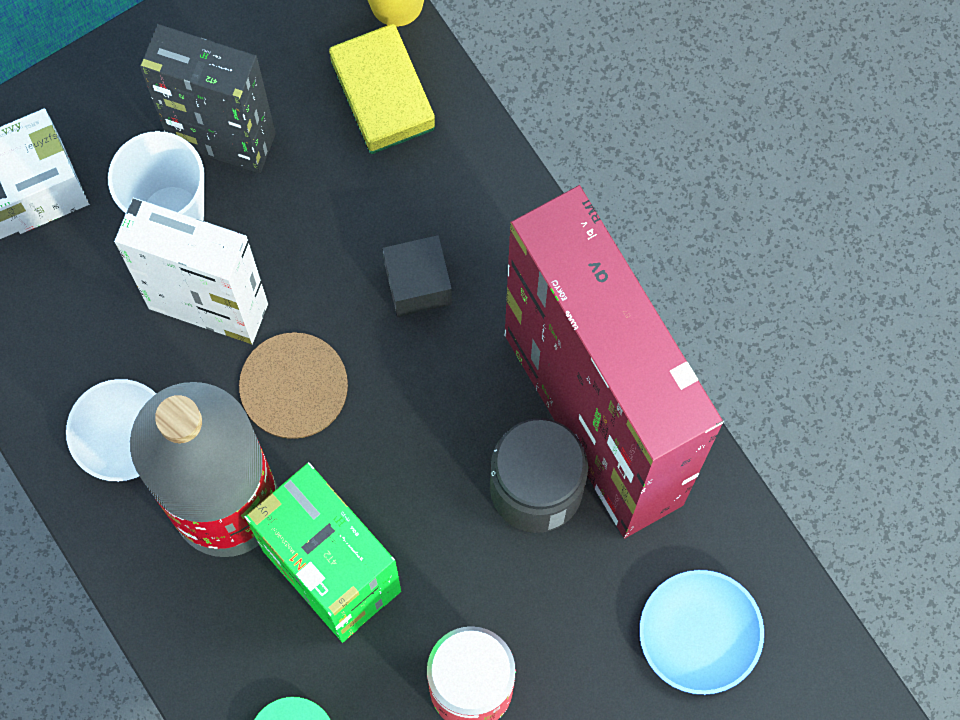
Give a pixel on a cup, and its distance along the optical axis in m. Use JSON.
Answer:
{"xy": [159, 174], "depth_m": 1.873}

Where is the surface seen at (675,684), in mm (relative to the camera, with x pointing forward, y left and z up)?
(1775, -154, -256)

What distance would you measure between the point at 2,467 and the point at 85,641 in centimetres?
23.0

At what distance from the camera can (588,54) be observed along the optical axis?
2.779 m

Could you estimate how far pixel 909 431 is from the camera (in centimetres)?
266.0

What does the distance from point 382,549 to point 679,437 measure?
0.262 meters

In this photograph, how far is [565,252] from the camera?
61.80 inches

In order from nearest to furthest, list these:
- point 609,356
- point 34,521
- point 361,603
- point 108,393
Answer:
1. point 609,356
2. point 361,603
3. point 108,393
4. point 34,521

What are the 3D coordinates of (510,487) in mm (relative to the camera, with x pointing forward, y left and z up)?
(1732, -23, -98)

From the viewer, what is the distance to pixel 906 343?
2687 millimetres

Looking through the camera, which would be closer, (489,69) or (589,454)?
(589,454)

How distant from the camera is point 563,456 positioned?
173.9 cm

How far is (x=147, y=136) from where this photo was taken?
1.810m

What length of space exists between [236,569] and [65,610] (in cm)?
84.1

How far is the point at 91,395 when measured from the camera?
72.52 inches

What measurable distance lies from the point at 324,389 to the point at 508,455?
7.71 inches

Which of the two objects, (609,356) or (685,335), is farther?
(685,335)

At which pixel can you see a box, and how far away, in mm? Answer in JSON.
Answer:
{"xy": [210, 97], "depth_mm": 1757}

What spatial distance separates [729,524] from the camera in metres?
1.831
